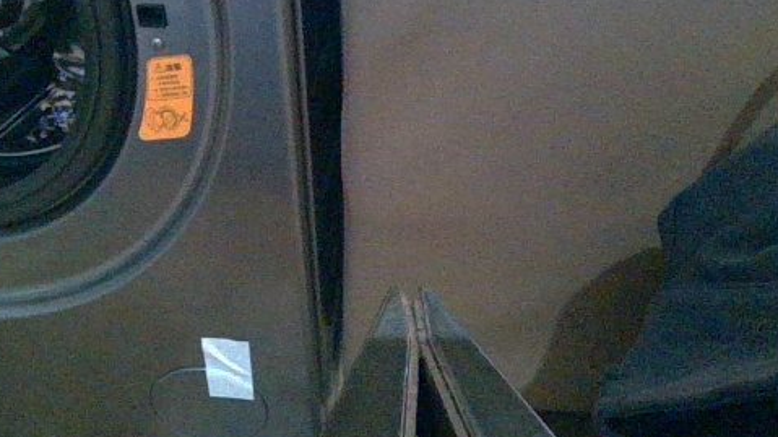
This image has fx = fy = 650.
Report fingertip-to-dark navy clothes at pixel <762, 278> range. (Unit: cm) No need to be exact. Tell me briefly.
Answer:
Around 23 cm to the dark navy clothes at pixel <762, 278>.
